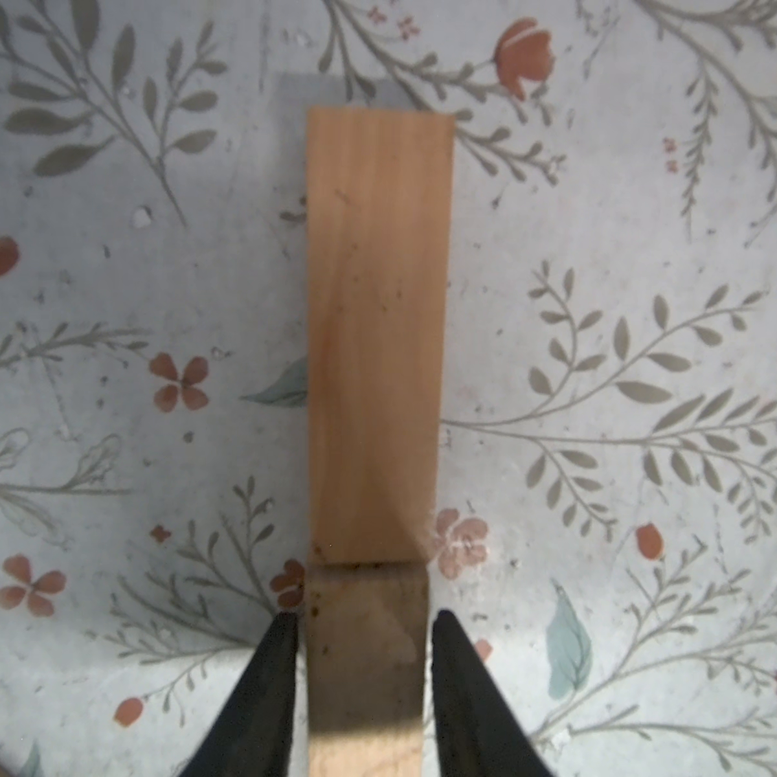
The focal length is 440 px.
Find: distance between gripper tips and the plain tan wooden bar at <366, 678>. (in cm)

1.1 centimetres

